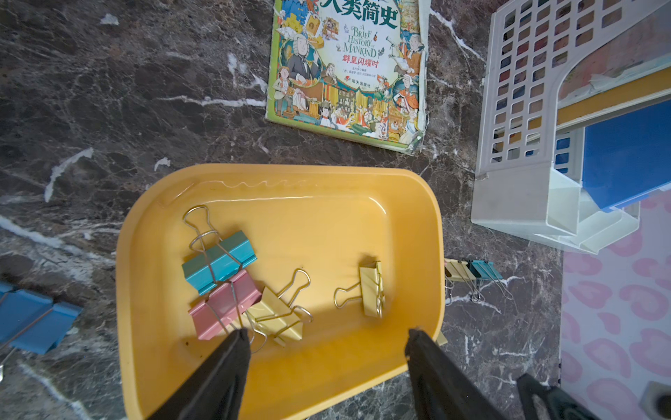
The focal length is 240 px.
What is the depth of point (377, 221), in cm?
26.7
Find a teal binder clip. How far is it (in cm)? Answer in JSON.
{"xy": [224, 258], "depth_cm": 18.4}
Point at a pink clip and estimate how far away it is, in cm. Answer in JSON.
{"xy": [222, 303], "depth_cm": 18.4}
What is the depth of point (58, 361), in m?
0.157
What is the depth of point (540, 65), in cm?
30.3
